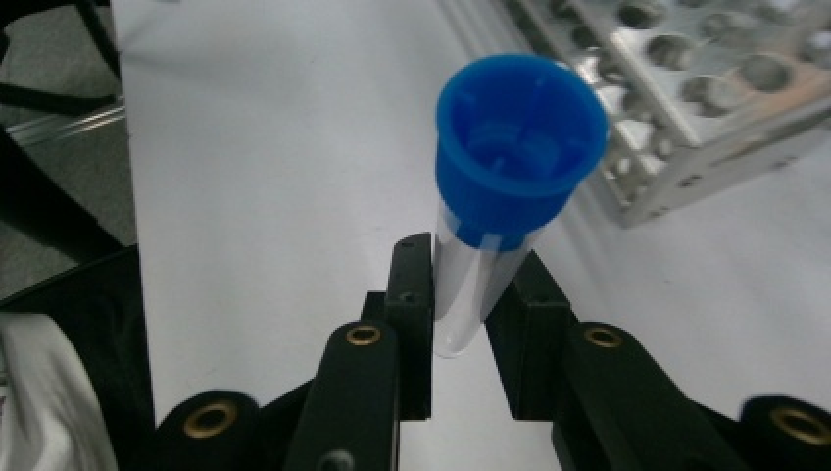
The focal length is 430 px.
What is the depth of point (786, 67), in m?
0.16
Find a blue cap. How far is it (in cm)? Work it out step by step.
Pixel: (524, 130)
Edge pixels: (522, 55), (522, 238)
Size in the image = 238 - 55 = 183 px
Real size: about 2.0 cm
Distance = focal length * real size / size in the image = 430 * 2.0 / 183 = 4.7 cm
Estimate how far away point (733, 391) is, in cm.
18.4
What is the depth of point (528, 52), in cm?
26.2
